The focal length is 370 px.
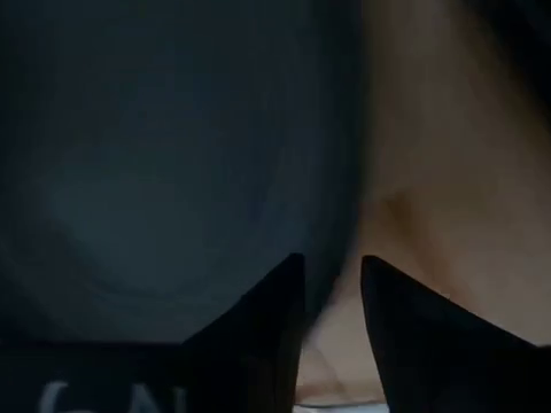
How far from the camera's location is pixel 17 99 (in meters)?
0.166

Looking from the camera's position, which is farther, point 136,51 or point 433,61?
point 136,51

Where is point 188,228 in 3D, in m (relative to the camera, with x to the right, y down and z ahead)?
(-0.033, 0.009, 0.148)

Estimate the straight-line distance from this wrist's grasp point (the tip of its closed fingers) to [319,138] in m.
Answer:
0.042

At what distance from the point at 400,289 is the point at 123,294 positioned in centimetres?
13.6

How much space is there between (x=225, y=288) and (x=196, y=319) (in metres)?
0.022

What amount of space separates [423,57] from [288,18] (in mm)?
39

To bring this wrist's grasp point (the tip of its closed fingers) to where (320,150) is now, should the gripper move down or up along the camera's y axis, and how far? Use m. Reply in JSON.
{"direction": "up", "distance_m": 0.037}

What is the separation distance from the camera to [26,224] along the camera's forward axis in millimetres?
190

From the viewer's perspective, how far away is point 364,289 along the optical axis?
100mm

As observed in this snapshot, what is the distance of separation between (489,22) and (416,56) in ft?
0.059

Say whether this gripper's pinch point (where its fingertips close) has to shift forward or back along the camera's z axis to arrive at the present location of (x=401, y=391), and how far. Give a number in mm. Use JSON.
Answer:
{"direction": "back", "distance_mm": 33}

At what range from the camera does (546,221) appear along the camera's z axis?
0.090m

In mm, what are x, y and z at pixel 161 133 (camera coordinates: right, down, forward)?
(-41, -27, 140)

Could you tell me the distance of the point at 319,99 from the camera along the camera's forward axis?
0.358ft

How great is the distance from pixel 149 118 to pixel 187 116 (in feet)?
0.057

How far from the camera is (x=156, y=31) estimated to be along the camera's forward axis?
126 millimetres

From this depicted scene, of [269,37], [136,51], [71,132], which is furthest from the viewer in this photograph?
[71,132]

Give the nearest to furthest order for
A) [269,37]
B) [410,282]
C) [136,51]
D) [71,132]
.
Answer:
[410,282] → [269,37] → [136,51] → [71,132]

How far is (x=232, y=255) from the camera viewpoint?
14.2 cm

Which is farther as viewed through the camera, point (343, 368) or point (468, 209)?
point (343, 368)

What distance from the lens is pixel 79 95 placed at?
5.94 inches

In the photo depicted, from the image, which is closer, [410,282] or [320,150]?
[410,282]

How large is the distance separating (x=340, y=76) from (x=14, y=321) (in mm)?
208

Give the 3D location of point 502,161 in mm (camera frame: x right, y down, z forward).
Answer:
(58, -12, 90)

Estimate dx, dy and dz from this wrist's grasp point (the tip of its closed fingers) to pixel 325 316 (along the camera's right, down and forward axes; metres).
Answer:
(-0.001, 0.020, 0.025)

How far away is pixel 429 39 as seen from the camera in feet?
0.292
